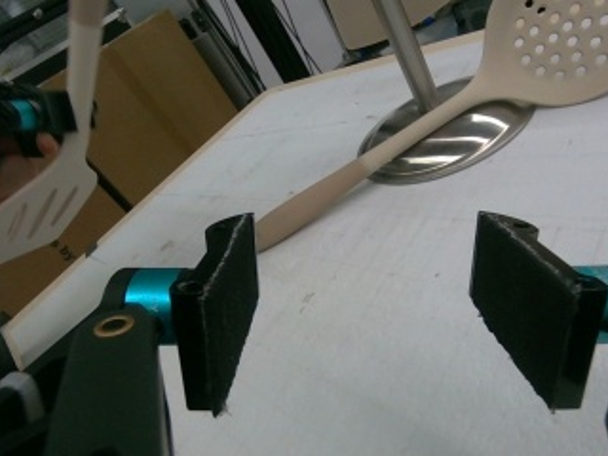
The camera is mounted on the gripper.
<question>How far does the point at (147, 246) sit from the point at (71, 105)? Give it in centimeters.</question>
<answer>The point at (71, 105) and the point at (147, 246) sit about 25.1 cm from each other.</answer>
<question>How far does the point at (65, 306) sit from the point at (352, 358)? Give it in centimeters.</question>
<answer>The point at (352, 358) and the point at (65, 306) sit about 39.3 cm from each other.</answer>
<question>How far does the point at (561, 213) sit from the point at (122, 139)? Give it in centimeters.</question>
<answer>The point at (122, 139) and the point at (561, 213) sit about 197.3 cm from each other.</answer>
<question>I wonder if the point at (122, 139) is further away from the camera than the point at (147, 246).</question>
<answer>yes</answer>
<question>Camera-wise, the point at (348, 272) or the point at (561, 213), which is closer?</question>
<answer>Of the point at (561, 213) and the point at (348, 272), the one nearer the lens is the point at (561, 213).</answer>
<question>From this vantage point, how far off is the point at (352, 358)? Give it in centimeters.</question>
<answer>The distance between the lens and the point at (352, 358) is 20.9 cm.</answer>
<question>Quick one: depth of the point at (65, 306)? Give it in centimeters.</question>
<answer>The distance from the camera to the point at (65, 306) is 47.2 cm.</answer>
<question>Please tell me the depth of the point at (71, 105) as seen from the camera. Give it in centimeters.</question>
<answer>From the viewpoint of this photo, the point at (71, 105) is 25.0 cm away.</answer>
